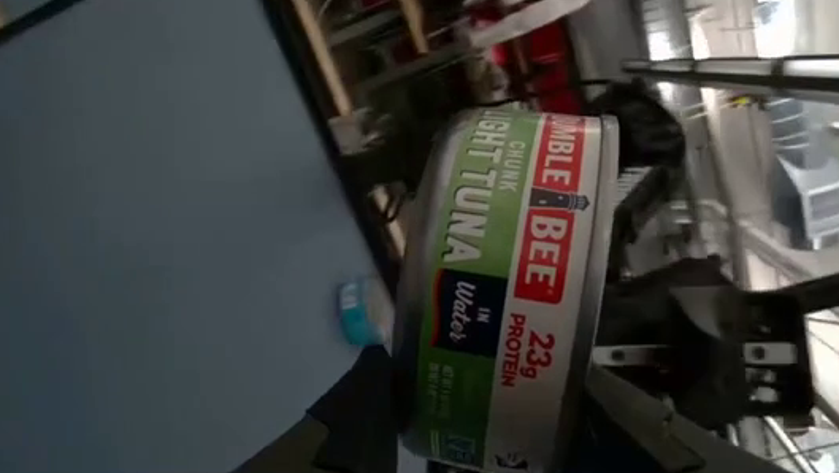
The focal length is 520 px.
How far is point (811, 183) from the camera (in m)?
3.579
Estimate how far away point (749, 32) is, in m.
3.705
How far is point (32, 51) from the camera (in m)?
0.296
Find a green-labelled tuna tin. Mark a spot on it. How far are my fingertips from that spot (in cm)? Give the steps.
Where the fingertips would meet: at (479, 369), depth ≈ 11.0 cm
Green-labelled tuna tin: at (514, 205), depth ≈ 8.5 cm
Ahead = object depth - fingertip depth = 8.5 - 11.0 = -2.5 cm
Right of the fingertips ≈ 0.4 cm
Down from the fingertips ≈ -3.1 cm
Distance = √(ahead² + right² + down²) = √((-2.5)² + 0.4² + (-3.1)²) = 4.0 cm
